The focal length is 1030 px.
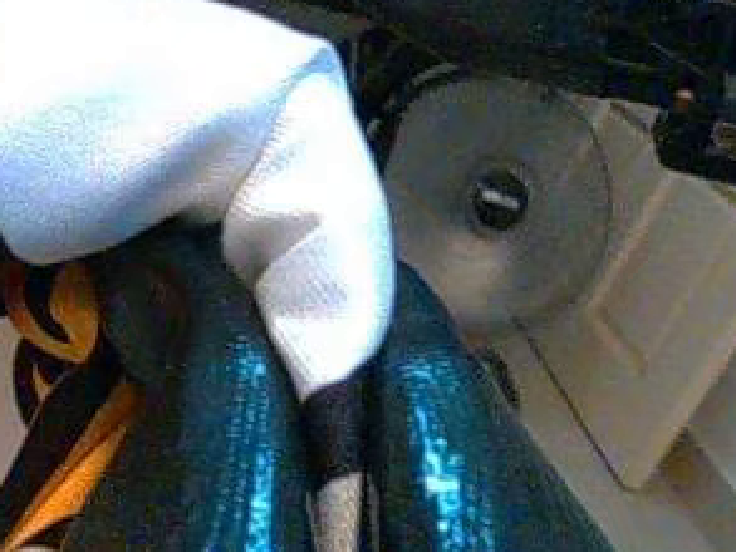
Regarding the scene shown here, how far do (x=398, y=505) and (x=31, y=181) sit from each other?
38 millimetres

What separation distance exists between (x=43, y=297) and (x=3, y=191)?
0.02 metres

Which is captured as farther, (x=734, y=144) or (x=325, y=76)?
(x=734, y=144)

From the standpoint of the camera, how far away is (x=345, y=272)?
0.262 ft

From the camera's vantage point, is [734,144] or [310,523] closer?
[310,523]

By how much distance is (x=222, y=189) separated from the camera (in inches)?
3.34

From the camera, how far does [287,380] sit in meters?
0.08

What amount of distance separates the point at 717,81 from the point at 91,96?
0.440ft

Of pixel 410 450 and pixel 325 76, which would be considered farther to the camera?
pixel 325 76

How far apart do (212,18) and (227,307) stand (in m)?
0.03

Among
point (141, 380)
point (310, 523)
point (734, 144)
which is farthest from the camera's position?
point (734, 144)

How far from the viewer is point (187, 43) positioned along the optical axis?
0.275 ft

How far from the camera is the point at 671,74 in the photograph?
7.28 inches

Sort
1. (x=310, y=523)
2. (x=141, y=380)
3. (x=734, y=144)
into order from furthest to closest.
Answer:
(x=734, y=144) → (x=141, y=380) → (x=310, y=523)

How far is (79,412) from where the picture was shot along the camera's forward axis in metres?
0.09

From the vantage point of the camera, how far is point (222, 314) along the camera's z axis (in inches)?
3.12

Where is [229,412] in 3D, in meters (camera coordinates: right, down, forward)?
(-0.009, 0.009, 0.069)

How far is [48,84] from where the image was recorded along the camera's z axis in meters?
0.08

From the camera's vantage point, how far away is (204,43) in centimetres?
8.4

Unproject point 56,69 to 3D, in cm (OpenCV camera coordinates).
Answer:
(-2.5, -1.7, 7.9)

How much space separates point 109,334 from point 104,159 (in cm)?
1.8

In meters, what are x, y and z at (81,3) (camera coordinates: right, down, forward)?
(-0.024, -0.023, 0.083)

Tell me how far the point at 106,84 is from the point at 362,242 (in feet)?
0.08
